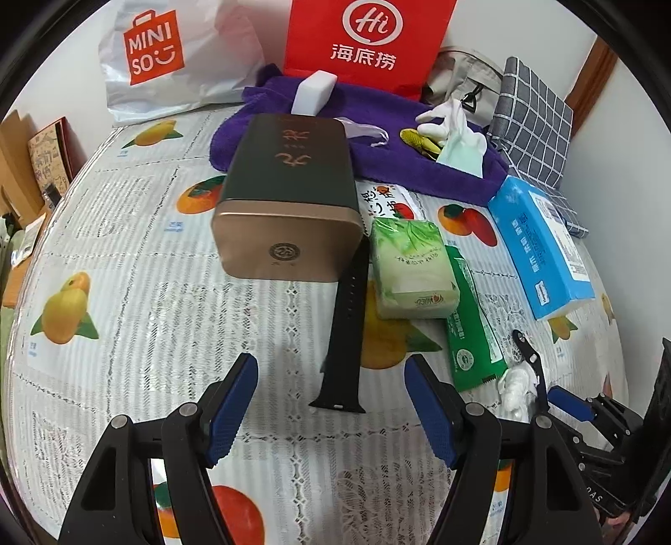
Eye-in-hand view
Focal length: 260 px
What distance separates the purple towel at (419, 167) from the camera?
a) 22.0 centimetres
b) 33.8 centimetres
a)
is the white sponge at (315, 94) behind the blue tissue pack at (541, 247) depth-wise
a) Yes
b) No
a)
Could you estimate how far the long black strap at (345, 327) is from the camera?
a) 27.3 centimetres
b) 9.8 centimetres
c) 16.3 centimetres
c)
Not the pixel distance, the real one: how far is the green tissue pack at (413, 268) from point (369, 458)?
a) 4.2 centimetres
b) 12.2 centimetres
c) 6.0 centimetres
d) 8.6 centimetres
b)
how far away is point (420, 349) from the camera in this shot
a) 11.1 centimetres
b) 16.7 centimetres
b)
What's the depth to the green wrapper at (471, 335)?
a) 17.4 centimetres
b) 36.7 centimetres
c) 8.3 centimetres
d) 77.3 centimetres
a)
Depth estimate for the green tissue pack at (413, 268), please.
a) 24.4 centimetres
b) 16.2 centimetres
b)
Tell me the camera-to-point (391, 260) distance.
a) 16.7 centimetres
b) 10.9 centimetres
a)
